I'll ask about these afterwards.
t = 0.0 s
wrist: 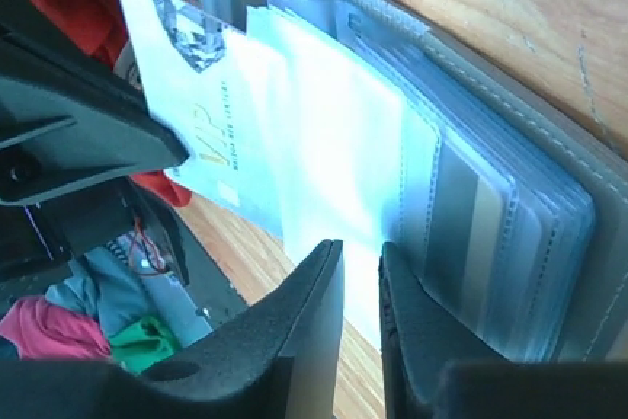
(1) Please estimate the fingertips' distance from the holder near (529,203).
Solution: 5.9 cm
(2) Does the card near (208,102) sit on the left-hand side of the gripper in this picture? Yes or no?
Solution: yes
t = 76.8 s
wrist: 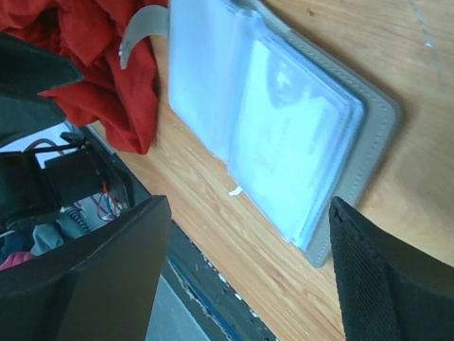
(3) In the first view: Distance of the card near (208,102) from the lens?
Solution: 17.8 cm
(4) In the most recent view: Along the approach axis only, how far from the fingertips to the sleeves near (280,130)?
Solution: 4.4 cm
